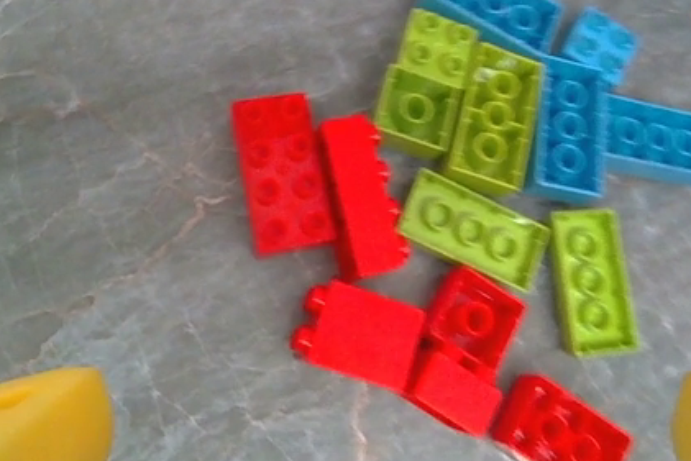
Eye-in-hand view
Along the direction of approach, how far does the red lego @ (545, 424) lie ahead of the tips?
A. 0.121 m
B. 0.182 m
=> A. 0.121 m
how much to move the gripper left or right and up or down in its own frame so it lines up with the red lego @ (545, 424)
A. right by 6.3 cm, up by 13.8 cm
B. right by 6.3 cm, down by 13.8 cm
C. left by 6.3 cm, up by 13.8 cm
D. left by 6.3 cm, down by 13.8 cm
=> B. right by 6.3 cm, down by 13.8 cm
